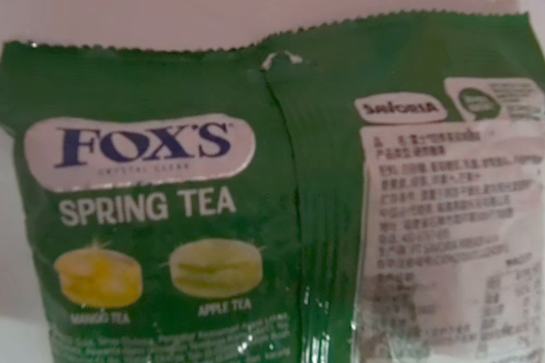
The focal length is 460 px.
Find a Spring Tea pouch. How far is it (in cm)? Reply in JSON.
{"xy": [280, 200], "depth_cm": 9.2}
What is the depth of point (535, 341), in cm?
11.8
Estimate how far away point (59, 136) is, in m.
0.09
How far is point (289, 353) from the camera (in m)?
0.10
